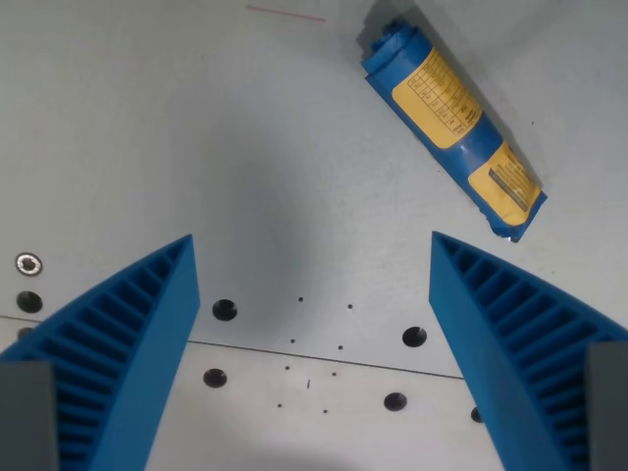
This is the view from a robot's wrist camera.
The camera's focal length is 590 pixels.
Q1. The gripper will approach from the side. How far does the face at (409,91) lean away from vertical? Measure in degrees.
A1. 71°.

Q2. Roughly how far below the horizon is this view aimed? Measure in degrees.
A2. 66°.

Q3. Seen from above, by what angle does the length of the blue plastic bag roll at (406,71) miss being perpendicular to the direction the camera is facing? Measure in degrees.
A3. 48°.

